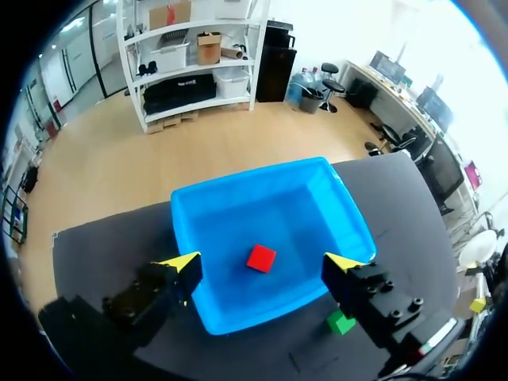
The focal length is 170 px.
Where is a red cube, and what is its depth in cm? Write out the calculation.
Location: (262, 257)
Endpoints: (257, 269), (266, 247)
Size in the image = sqrt((266 - 257)**2 + (269 - 247)**2) = 24 px
Actual size ~ 2.9 cm
Distance = focal length * actual size / size in the image = 170 * 2.9 / 24 = 20.5 cm
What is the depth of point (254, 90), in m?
1.399
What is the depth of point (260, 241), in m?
0.235
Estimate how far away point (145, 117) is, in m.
1.157
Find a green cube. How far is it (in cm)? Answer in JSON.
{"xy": [339, 323], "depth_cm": 16.1}
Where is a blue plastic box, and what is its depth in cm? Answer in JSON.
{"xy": [294, 208], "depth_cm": 26.9}
